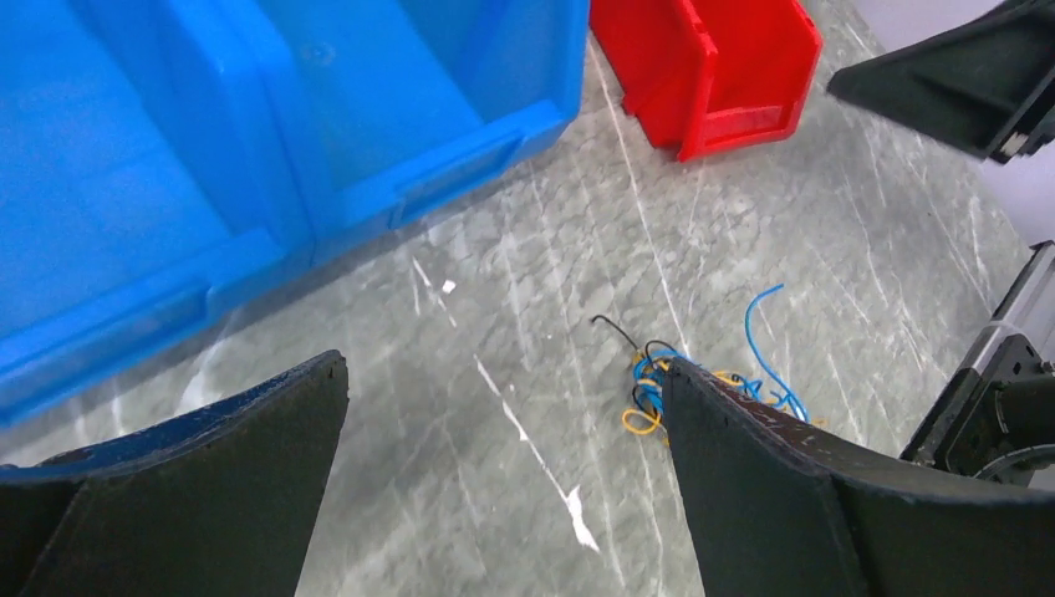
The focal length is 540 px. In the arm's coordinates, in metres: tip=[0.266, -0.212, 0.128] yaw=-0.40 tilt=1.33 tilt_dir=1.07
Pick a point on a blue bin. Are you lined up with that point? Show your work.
Blue bin: pixel (235, 133)
Spot straight below the gripper: (412, 433)
Error right in the picture ~ -0.084 m
Error up in the picture ~ 0.067 m
Picture right, in the arm's axes = (cos(yaw), sin(yaw)) = (cos(-0.40), sin(-0.40)) = (0.921, -0.389)
Picture up, in the arm's axes = (-sin(yaw), cos(yaw)) = (0.389, 0.921)
Move = error right * picture right + error up * picture up = -0.084 * (0.921, -0.389) + 0.067 * (0.389, 0.921) = (-0.051, 0.094) m
New position = tip + move = (0.266, -0.212) + (-0.051, 0.094) = (0.215, -0.118) m
Distance to move = sqrt((-0.051)**2 + 0.094**2) = 0.107 m
Lined up (within 0.02 m)? 0.107 >= 0.02, so no
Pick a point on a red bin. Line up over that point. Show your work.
Red bin: pixel (712, 59)
Spot straight below the gripper: (412, 433)
Error right in the picture ~ 0.134 m
Error up in the picture ~ 0.211 m
Picture right, in the arm's axes = (cos(yaw), sin(yaw)) = (cos(-0.40), sin(-0.40)) = (0.921, -0.389)
Picture up, in the arm's axes = (-sin(yaw), cos(yaw)) = (0.389, 0.921)
Move = error right * picture right + error up * picture up = 0.134 * (0.921, -0.389) + 0.211 * (0.389, 0.921) = (0.205, 0.142) m
New position = tip + move = (0.266, -0.212) + (0.205, 0.142) = (0.471, -0.070) m
Distance to move = sqrt(0.205**2 + 0.142**2) = 0.249 m
Lined up already (within 0.02 m)? 0.249 >= 0.02, so no
